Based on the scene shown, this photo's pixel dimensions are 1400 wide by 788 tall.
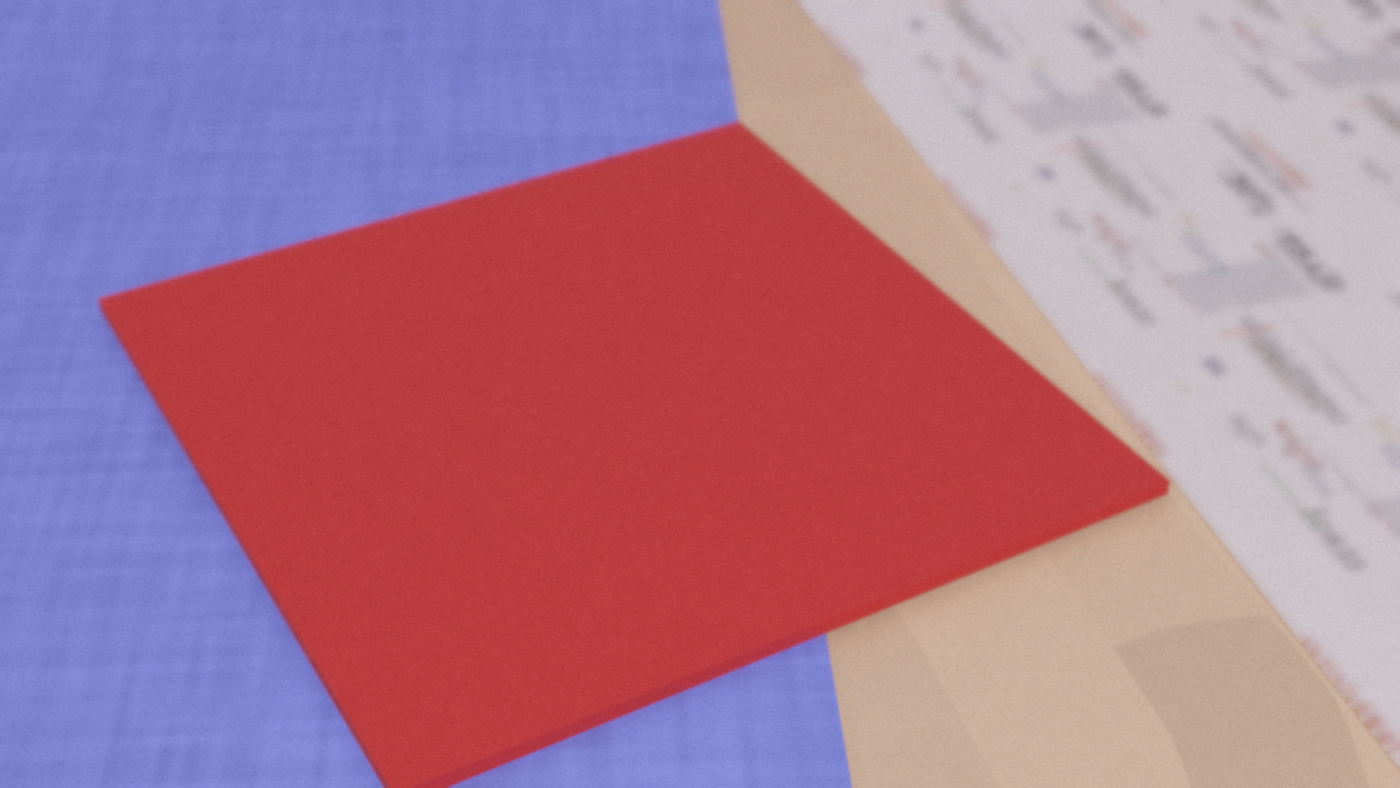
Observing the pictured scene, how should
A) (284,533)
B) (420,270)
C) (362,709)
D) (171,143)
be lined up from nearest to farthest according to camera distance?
(362,709)
(284,533)
(420,270)
(171,143)

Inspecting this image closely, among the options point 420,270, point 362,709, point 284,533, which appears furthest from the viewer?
point 420,270

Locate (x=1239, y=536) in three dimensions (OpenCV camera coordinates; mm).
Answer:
(364, 96, 1344)

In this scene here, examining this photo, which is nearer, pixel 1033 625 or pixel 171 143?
pixel 1033 625

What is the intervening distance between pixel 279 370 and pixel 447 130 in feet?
0.227

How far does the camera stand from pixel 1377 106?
1828mm

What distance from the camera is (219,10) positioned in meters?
0.349

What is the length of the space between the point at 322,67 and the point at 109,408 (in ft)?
0.311

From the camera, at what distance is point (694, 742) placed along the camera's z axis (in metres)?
0.212

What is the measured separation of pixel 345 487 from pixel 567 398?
0.032 meters

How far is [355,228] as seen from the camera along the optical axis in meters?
0.288

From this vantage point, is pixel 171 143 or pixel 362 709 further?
pixel 171 143

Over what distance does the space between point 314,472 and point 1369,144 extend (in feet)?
5.490

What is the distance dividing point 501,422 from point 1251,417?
1.271 m

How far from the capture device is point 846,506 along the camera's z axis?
0.240 metres

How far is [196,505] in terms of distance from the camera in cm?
24.2

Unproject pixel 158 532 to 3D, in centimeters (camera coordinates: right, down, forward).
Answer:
(-6.5, 1.7, 23.8)

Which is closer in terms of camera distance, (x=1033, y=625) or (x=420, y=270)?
(x=1033, y=625)

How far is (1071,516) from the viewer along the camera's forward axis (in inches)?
9.41

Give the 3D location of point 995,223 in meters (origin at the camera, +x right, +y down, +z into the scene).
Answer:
(0.246, -0.142, 1.658)

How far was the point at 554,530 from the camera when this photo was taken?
0.773ft

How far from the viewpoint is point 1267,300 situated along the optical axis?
61.86 inches
